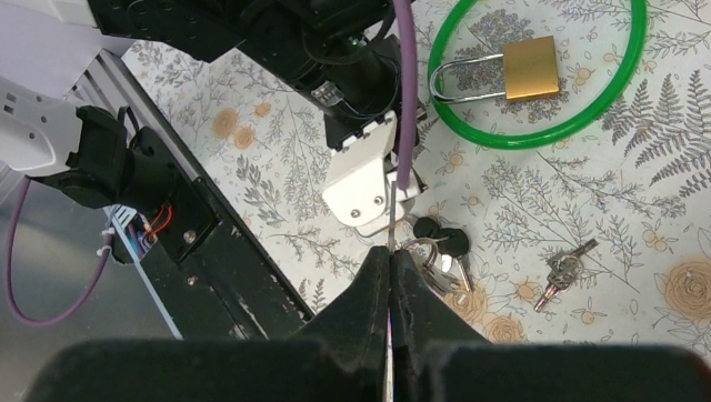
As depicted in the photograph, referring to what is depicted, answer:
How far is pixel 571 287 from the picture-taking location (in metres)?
0.357

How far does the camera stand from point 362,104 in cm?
34.4

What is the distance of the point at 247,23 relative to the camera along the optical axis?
271mm

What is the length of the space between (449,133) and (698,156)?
0.202 m

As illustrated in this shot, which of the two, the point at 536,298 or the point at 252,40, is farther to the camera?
the point at 536,298

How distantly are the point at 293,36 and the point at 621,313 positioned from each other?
0.298 m

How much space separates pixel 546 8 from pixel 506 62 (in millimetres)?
74

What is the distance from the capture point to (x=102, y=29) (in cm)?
26.5

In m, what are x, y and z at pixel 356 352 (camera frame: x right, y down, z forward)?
(0.000, 0.023, 0.072)

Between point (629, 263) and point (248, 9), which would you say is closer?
point (248, 9)

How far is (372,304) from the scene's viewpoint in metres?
0.096

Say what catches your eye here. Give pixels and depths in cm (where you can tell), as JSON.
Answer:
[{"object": "cable", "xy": [630, 49]}, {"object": "padlock", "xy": [530, 69], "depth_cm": 40.4}]

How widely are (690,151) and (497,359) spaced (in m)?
0.399

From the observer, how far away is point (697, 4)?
0.369 meters

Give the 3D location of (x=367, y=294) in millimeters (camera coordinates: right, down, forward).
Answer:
(3, 20, 102)

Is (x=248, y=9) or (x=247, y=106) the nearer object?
(x=248, y=9)

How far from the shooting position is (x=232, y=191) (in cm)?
55.1

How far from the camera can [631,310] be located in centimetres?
33.4
